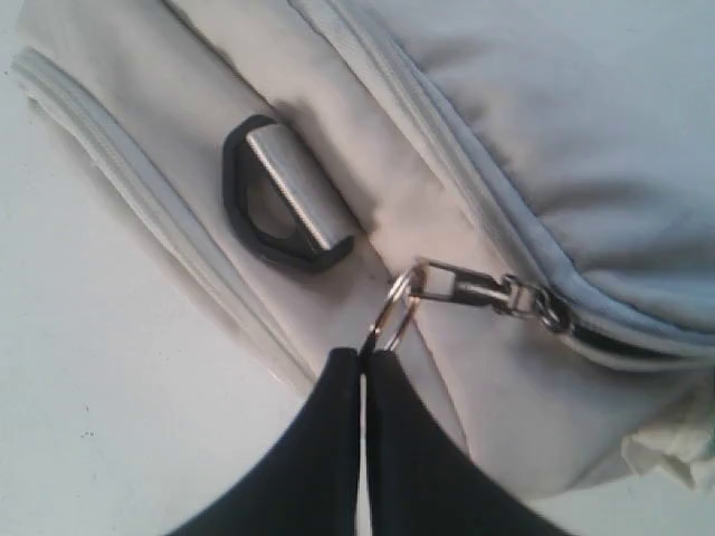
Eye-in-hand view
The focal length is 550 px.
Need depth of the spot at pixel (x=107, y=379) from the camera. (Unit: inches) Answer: approximately 13.9 in
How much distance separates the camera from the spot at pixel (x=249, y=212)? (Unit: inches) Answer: approximately 6.2 in
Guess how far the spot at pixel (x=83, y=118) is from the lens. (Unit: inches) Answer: approximately 6.1 in
